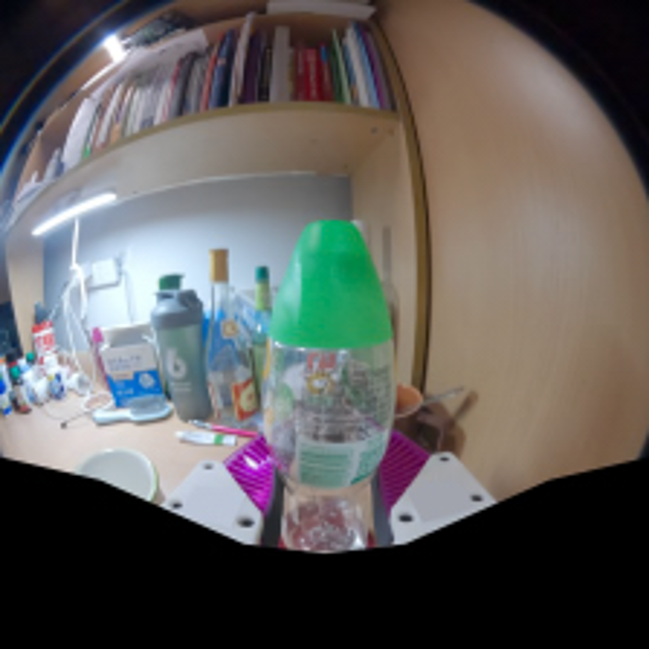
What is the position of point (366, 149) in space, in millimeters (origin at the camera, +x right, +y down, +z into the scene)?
(72, -299, 356)

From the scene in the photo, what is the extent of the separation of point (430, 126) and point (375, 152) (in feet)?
0.469

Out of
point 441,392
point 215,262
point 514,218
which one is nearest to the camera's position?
point 514,218

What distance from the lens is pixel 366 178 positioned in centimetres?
40.7

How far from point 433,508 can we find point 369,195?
45.7 cm

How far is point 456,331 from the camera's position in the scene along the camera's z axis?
0.260 metres

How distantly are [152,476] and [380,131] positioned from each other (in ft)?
1.599

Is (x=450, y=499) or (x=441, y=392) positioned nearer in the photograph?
(x=450, y=499)

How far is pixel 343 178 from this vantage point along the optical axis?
24.26 inches

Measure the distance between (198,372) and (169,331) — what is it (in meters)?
0.080

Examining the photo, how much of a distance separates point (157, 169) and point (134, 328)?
29.9cm

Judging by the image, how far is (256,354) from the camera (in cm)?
39.7

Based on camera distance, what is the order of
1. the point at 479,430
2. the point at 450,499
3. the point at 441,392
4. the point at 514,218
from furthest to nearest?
the point at 441,392 → the point at 479,430 → the point at 514,218 → the point at 450,499

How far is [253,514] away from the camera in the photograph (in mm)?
62

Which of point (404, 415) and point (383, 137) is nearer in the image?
point (404, 415)

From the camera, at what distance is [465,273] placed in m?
0.236

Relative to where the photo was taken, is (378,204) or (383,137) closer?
(383,137)

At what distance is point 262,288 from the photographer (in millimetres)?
394

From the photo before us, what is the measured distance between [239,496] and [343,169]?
0.550m

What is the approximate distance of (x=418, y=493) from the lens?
0.231ft

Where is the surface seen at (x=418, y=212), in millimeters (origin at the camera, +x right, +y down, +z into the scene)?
(118, -138, 282)

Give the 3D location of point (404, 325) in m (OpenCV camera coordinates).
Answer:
(0.110, 0.004, 0.340)

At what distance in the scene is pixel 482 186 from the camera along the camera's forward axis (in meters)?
0.182
